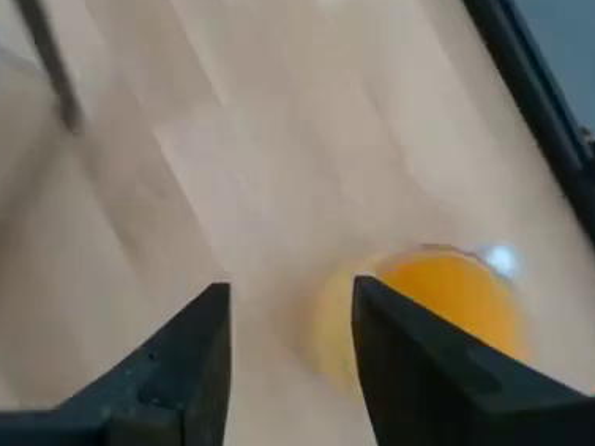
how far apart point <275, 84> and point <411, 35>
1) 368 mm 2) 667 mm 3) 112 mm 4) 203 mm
3)
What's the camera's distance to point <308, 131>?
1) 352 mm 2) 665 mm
1)
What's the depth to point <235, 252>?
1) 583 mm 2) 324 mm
2)
